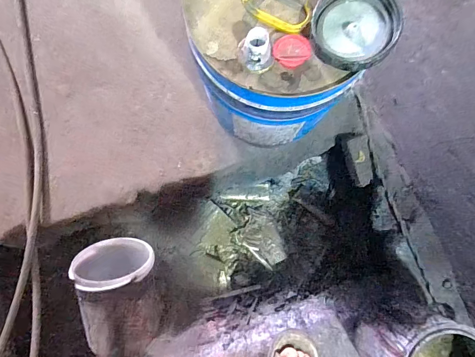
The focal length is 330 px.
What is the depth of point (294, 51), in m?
0.387
